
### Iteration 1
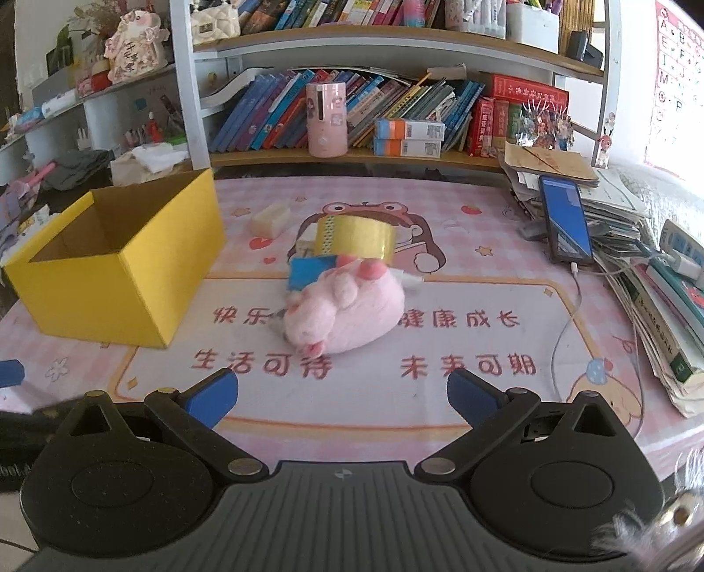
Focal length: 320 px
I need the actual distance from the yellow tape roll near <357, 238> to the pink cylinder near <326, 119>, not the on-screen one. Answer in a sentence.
Measured in 3D, the distance from the yellow tape roll near <357, 238> to the pink cylinder near <326, 119> is 16.0 in.
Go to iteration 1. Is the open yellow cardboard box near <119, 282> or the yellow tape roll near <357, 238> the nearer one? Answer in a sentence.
Of the yellow tape roll near <357, 238> and the open yellow cardboard box near <119, 282>, the one nearer the lens is the open yellow cardboard box.
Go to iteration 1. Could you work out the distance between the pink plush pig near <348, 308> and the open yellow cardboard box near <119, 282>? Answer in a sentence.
The distance from the pink plush pig near <348, 308> to the open yellow cardboard box near <119, 282> is 8.3 in.

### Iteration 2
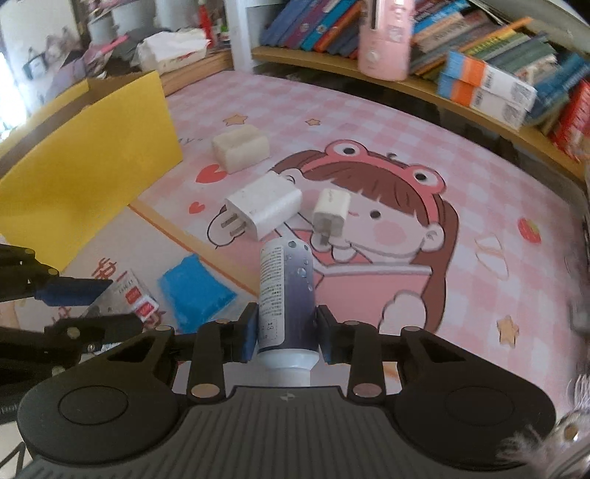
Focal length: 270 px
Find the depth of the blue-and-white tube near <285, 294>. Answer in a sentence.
Relative to the camera, the blue-and-white tube near <285, 294> sits at a depth of 5.1 in.
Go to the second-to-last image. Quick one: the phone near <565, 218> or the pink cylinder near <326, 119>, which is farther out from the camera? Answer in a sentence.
Out of the pink cylinder near <326, 119> and the phone near <565, 218>, the one further from the camera is the pink cylinder.
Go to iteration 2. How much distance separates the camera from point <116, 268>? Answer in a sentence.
The z-distance from the camera to point <116, 268> is 8.5 in.
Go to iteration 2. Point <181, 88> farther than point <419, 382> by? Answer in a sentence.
The range offset of point <181, 88> beyond point <419, 382> is 16.8 in.
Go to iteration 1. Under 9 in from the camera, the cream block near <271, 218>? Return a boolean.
false
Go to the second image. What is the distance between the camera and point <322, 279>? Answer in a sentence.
Looking through the camera, point <322, 279> is about 8.0 in away.
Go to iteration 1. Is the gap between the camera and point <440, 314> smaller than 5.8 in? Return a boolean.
false
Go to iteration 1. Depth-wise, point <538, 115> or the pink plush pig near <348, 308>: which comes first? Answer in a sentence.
Checking point <538, 115> against the pink plush pig near <348, 308>, the one with less depth is the pink plush pig near <348, 308>.
